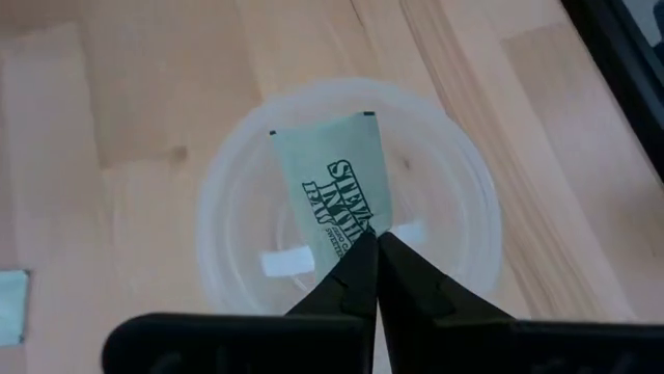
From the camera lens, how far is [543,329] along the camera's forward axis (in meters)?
0.034

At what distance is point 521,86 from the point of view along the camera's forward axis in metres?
0.178

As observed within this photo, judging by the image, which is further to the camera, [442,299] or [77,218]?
[77,218]

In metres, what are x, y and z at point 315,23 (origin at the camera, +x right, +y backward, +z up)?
(-0.011, -0.189, 0.095)

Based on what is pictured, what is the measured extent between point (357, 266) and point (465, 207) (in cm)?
10.3

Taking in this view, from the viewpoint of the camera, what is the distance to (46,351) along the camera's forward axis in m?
0.153

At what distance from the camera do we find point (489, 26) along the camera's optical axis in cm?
18.7

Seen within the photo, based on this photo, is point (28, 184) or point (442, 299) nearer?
point (442, 299)

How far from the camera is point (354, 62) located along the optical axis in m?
0.183

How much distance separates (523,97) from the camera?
0.177m

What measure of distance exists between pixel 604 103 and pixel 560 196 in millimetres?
59

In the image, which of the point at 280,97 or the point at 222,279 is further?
the point at 280,97

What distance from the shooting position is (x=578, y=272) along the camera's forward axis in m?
0.157

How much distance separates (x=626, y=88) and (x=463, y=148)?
0.310 feet

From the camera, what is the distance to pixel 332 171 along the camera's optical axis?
0.332 feet

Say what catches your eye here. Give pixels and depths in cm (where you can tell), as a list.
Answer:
- clear round container (477, 234)
- Stevia sachet (331, 194): 10.2 cm

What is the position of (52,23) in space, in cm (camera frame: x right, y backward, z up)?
(-16.3, -19.2, 9.7)
